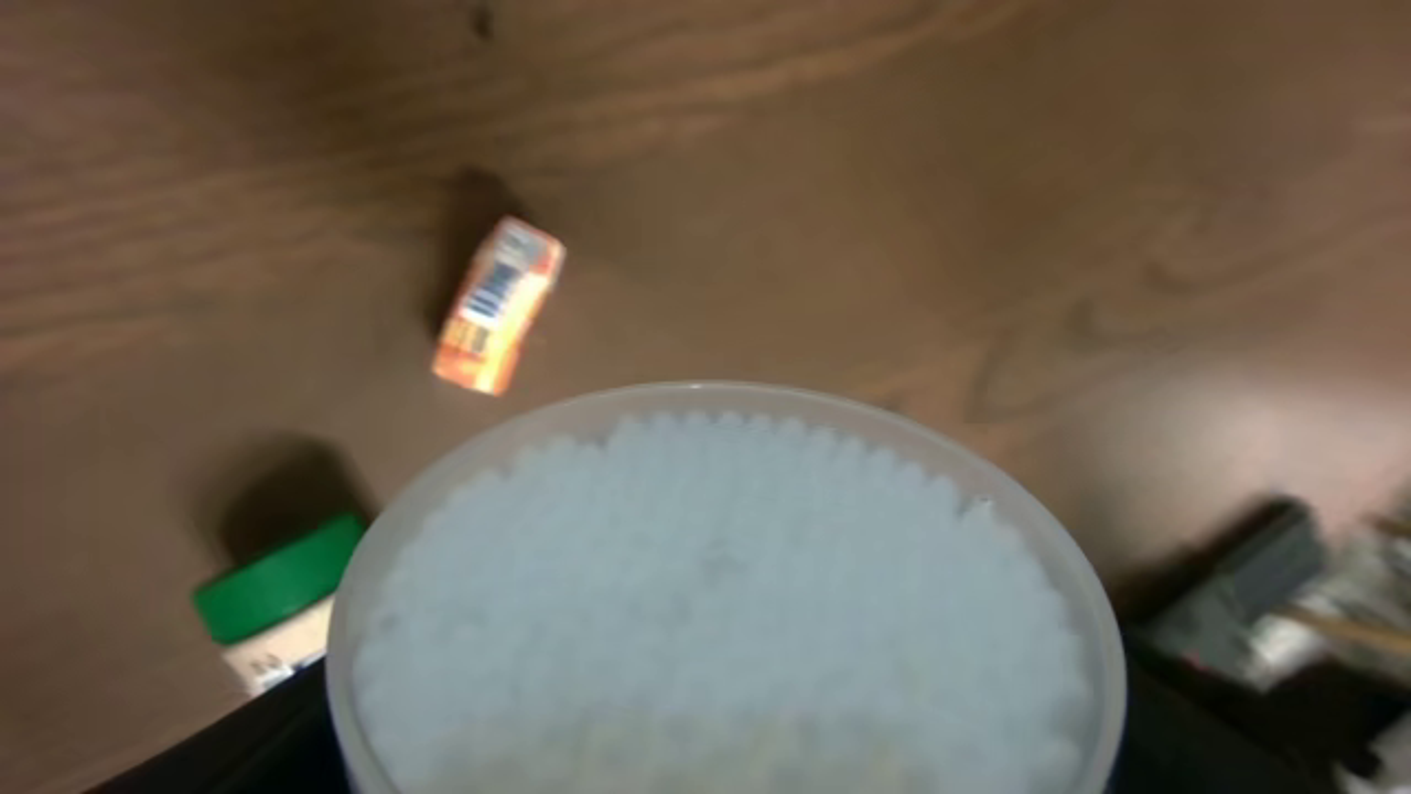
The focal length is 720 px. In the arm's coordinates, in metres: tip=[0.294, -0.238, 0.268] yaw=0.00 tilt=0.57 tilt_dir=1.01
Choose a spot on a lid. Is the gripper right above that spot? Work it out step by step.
Lid: at (267, 592)
Going straight down, the gripper lands at: (704, 651)
Gap right in the image ≈ -0.101 m
Gap up in the image ≈ -0.039 m, ignoring height (the point only appears above the landing spot because of the viewpoint)
Image right, in the arm's axes = (cos(yaw), sin(yaw)) = (cos(0.00), sin(0.00)) = (1.000, 0.000)
Image up, in the arm's axes = (-sin(yaw), cos(yaw)) = (0.000, 1.000)
Move = gap right · image right + gap up · image up = -0.101 · (1.000, 0.000) + (-0.039) · (0.000, 1.000) = (-0.101, -0.039) m
Target = tip + move = (0.294, -0.238) + (-0.101, -0.039) = (0.193, -0.277) m
Length of the move = √((-0.101)² + (-0.039)²) = 0.108 m
Lined up (within 0.02 m)? 0.108 ≥ 0.02, so no
